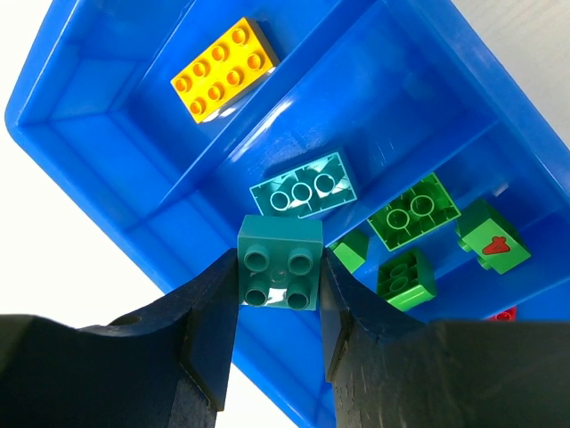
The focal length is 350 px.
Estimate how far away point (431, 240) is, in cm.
23.3
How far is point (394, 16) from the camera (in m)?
0.193
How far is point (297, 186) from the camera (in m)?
0.225
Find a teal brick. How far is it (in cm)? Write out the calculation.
Position in the image: (280, 250)
Edges: (275, 307), (282, 218)
Apparent size = sqrt((282 - 275)^2 + (307 - 218)^2) = 89 px
Real size ≈ 3.6 cm
Depth = focal length * real size / apparent size = 350 * 3.6 / 89 = 14.2 cm
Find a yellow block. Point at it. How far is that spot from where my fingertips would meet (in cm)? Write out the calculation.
Where the fingertips would meet: pixel (279, 256), depth ≈ 14.9 cm
Yellow block: pixel (240, 57), depth ≈ 20.5 cm
Ahead = object depth - fingertip depth = 20.5 - 14.9 = 5.6 cm
Right of the fingertips ≈ -2.5 cm
Down from the fingertips ≈ -11.0 cm
Distance = sqrt(ahead^2 + right^2 + down^2) = sqrt(5.6^2 + (-2.5)^2 + (-11.0)^2) = 12.6 cm
